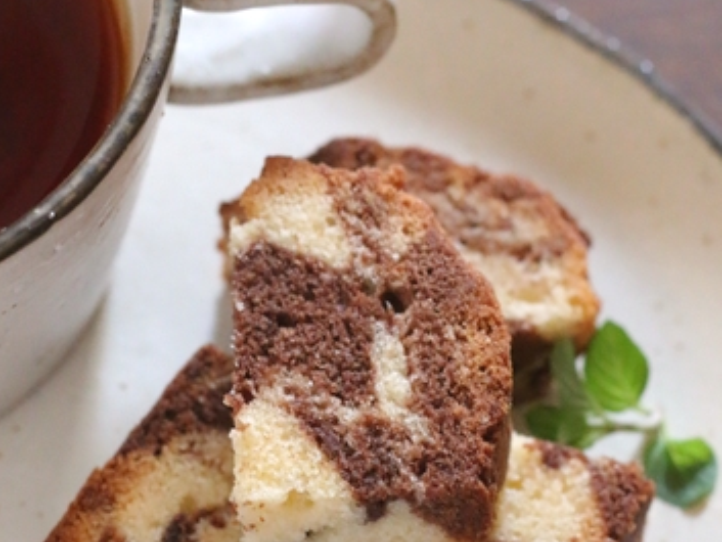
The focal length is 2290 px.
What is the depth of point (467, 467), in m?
0.319
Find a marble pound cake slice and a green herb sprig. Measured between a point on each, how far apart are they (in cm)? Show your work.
Marble pound cake slice: pixel (363, 371), depth ≈ 32.8 cm
Green herb sprig: pixel (620, 410), depth ≈ 35.4 cm
Gap in the image plane ≈ 4.2 cm
Depth gap = 35.4 − 32.8 = 2.6 cm
Total distance = √(gap in the image plane² + depth gap²) = √(4.2² + 2.6²) = 4.9 cm
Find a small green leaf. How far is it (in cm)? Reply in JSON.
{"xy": [614, 369], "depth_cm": 35.5}
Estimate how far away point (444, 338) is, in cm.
33.0
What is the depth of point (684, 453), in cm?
35.3
